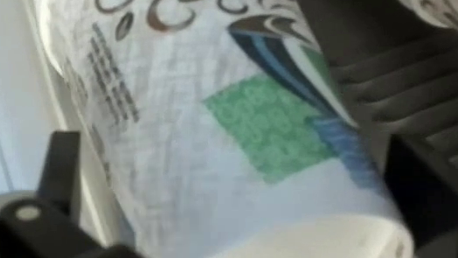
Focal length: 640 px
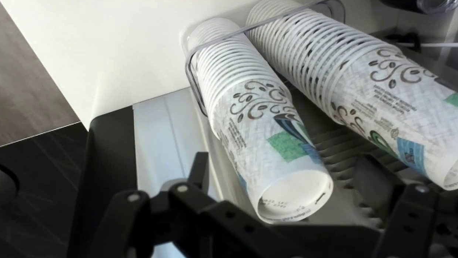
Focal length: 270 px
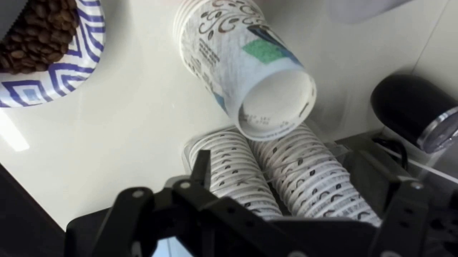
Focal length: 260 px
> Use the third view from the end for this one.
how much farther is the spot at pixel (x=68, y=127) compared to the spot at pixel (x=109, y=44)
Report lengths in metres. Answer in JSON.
{"result_m": 0.096}
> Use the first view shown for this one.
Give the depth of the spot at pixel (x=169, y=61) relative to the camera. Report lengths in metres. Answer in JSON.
{"result_m": 0.165}
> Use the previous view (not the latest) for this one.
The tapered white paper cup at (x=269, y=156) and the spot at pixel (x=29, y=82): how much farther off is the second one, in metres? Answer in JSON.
{"result_m": 0.979}
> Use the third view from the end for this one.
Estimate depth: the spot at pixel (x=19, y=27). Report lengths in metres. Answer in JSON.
{"result_m": 0.316}
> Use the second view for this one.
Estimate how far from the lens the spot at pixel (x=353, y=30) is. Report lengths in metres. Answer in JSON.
{"result_m": 0.284}
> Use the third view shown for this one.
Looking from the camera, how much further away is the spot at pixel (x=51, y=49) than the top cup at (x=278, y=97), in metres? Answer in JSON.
{"result_m": 0.039}
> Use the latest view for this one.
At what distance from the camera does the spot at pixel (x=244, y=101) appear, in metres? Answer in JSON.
{"result_m": 0.174}
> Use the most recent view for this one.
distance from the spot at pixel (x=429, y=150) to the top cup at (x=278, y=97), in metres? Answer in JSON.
{"result_m": 0.335}
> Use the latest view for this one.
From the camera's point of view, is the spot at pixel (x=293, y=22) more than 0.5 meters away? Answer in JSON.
{"result": false}
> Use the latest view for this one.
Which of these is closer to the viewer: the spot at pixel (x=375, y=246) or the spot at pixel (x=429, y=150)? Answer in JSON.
{"result": "spot at pixel (x=375, y=246)"}
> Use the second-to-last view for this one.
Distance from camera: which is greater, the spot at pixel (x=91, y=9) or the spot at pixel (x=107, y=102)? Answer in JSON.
{"result": "spot at pixel (x=107, y=102)"}
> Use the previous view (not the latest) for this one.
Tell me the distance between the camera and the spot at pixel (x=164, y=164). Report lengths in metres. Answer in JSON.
{"result_m": 0.337}
